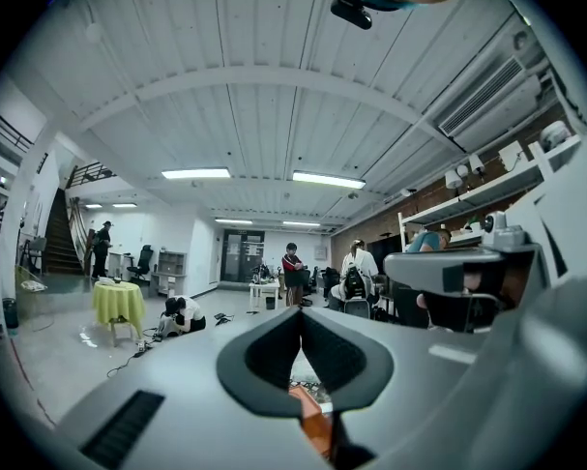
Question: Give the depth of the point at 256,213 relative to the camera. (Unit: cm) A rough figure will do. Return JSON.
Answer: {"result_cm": 485}

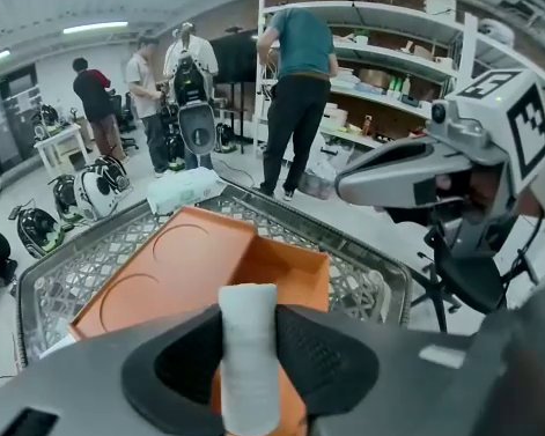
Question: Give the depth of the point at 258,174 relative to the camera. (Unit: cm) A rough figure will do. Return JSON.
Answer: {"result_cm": 210}

